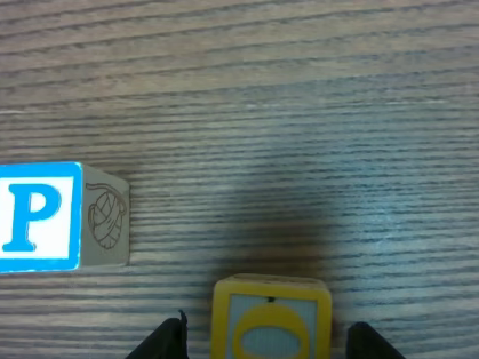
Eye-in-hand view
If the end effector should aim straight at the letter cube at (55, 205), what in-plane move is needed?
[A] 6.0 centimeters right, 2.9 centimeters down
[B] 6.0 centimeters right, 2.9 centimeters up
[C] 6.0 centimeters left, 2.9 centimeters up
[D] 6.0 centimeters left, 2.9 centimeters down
[C] 6.0 centimeters left, 2.9 centimeters up
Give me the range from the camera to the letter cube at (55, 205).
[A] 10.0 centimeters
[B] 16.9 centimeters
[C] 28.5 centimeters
[A] 10.0 centimeters
